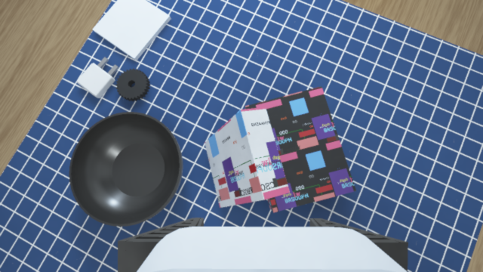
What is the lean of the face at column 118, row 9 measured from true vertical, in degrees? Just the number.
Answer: 90
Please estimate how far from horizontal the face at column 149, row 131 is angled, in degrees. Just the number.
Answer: 38
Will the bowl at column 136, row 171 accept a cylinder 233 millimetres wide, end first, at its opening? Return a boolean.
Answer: False
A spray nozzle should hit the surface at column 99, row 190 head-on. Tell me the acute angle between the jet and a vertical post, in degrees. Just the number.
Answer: 38
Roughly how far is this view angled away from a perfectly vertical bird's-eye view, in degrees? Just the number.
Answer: 11
